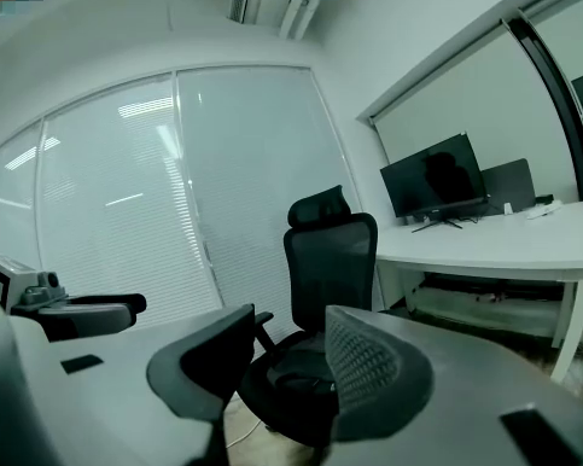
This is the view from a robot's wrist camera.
- Estimate depth: the chair at (328, 255). Answer "missing" if you can't see it.
- 87.7 cm
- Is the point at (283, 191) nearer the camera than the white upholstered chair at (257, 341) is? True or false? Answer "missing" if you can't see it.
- missing
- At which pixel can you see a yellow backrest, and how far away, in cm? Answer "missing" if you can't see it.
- missing
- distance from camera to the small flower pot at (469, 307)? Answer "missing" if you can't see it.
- missing
